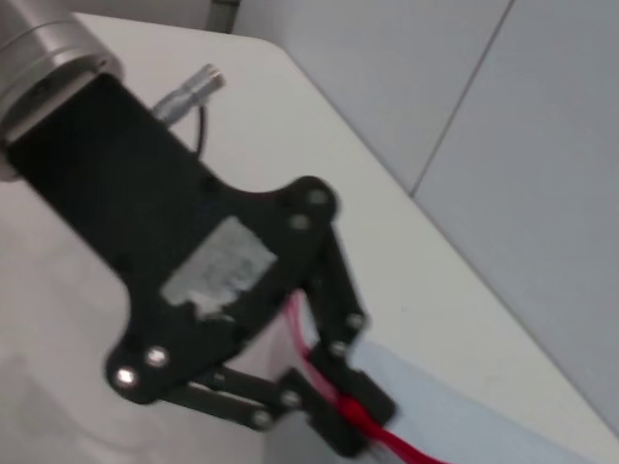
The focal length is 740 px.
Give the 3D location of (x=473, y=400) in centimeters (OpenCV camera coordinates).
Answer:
(9.6, 9.9, 43.6)

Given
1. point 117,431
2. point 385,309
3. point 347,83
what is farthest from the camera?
point 347,83

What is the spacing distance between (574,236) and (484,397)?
0.123 m

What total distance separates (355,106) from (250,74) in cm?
10.5

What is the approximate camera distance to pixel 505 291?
0.532 meters

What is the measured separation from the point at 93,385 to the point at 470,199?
0.315 m

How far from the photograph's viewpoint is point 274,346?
419mm

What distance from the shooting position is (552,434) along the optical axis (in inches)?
17.22

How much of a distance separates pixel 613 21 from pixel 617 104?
0.162ft

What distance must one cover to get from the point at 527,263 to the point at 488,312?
4.3 centimetres

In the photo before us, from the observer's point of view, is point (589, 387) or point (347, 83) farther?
point (347, 83)

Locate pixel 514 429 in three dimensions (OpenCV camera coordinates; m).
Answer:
(0.118, 0.114, 0.429)

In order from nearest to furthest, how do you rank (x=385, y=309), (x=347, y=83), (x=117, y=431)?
(x=117, y=431)
(x=385, y=309)
(x=347, y=83)

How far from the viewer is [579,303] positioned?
48.0 cm

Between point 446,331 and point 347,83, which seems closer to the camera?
point 446,331

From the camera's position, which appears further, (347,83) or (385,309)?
(347,83)

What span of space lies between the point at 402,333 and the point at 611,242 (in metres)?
0.140

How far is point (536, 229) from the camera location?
19.84 inches

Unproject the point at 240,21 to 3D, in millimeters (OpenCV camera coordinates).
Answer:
(-81, -247, 864)

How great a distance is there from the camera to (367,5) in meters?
0.643

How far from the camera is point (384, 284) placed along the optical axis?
498mm

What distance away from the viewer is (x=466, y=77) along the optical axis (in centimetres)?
54.7

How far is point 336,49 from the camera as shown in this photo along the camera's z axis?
0.691m
